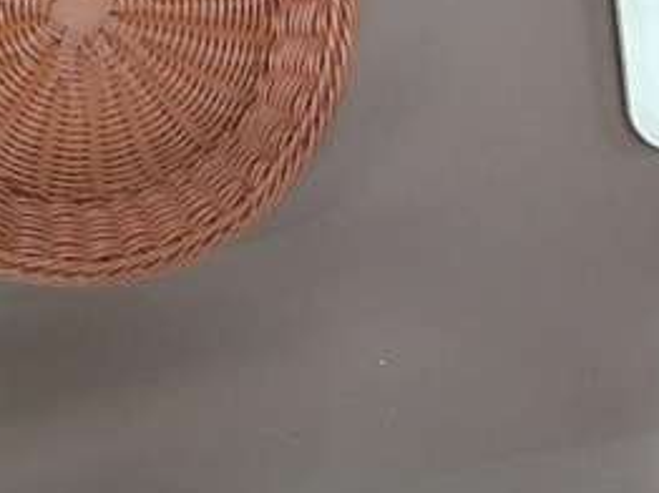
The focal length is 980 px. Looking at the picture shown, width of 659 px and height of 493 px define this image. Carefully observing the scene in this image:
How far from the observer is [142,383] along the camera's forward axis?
0.606 meters

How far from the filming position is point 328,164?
0.586 metres

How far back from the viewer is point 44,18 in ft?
1.686

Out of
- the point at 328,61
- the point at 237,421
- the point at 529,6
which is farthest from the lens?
the point at 237,421

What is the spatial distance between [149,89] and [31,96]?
0.066 metres

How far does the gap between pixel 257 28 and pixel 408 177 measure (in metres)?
0.131

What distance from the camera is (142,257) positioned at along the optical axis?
52.4cm

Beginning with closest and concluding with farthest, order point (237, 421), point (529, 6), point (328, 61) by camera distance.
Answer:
1. point (328, 61)
2. point (529, 6)
3. point (237, 421)

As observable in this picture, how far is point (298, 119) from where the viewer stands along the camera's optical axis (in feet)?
1.719

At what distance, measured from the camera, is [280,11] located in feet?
1.752

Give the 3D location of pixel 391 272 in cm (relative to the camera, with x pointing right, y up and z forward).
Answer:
(3.7, -1.6, 61.6)

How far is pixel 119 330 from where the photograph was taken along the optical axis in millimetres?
592

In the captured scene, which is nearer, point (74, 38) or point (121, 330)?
point (74, 38)

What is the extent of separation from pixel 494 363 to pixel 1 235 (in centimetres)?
32.4

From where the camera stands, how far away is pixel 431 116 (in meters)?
0.589

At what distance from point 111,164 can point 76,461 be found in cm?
20.1

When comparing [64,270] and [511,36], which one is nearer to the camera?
[64,270]

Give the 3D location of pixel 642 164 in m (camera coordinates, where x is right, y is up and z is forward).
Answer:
(0.190, 0.051, 0.627)

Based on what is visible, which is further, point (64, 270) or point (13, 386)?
point (13, 386)

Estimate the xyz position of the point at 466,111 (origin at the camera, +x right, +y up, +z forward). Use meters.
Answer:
(0.080, 0.080, 0.593)

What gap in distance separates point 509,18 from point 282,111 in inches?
5.89

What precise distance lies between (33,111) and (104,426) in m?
0.207

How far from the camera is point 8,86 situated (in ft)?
1.713
